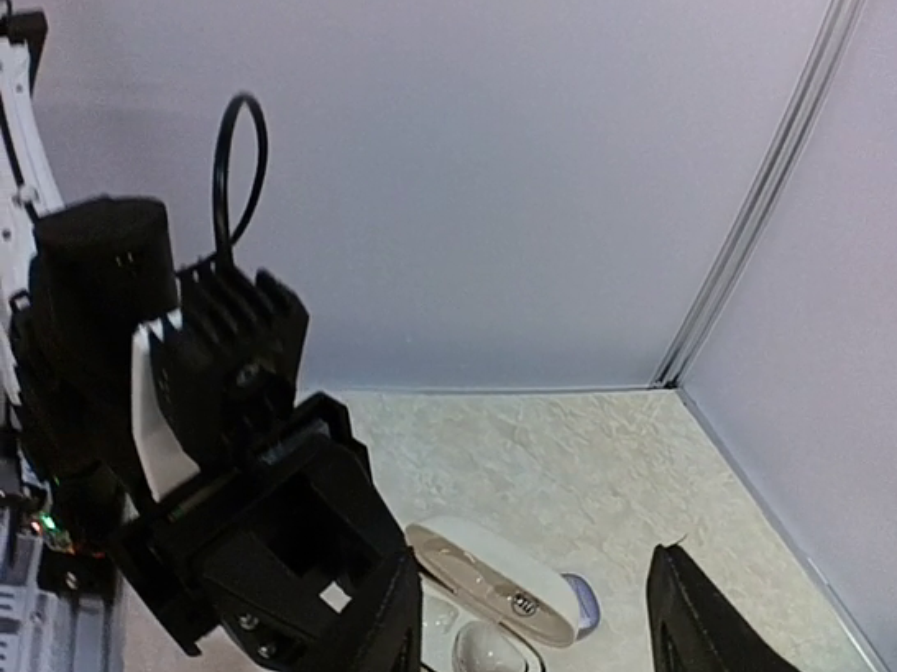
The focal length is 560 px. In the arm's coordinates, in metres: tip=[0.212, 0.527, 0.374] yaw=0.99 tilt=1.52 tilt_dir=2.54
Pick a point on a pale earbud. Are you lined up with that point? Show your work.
Pale earbud: pixel (487, 658)
Going straight down, the gripper lands at: (478, 667)
Error right in the image: about 0.001 m
Error up in the image: about 0.003 m
Image right, in the arm's axes = (cos(yaw), sin(yaw)) = (cos(0.99), sin(0.99)) = (0.549, 0.836)
Image up, in the arm's axes = (-sin(yaw), cos(yaw)) = (-0.836, 0.549)
Move = error right * image right + error up * image up = 0.001 * (0.549, 0.836) + 0.003 * (-0.836, 0.549) = (-0.002, 0.002) m
New position = tip + move = (0.212, 0.527) + (-0.002, 0.002) = (0.210, 0.529) m
Distance to move = sqrt((-0.002)^2 + 0.002^2) = 0.003 m
Lined up (within 0.02 m)? 0.003 < 0.02, so yes
